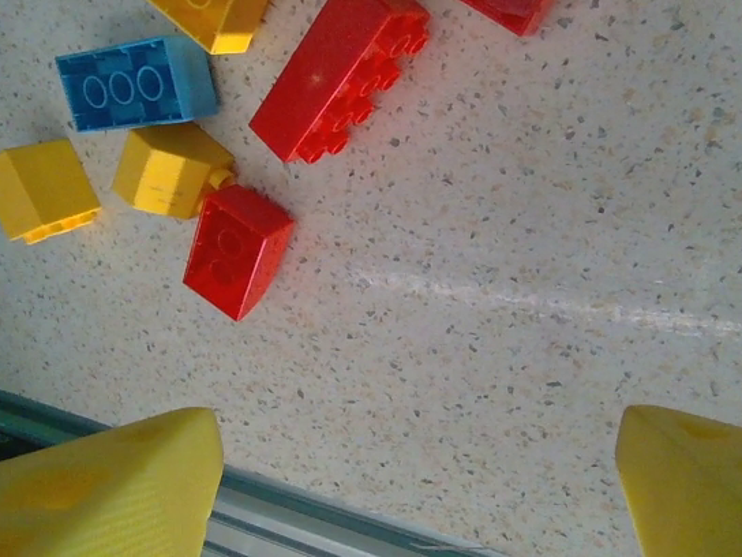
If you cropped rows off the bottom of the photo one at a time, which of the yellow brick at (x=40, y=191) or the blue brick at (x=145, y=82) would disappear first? the yellow brick
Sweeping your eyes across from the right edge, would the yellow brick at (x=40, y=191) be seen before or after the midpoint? after
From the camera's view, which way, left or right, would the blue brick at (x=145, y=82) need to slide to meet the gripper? right
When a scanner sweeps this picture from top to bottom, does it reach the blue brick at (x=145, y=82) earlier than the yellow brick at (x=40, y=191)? yes
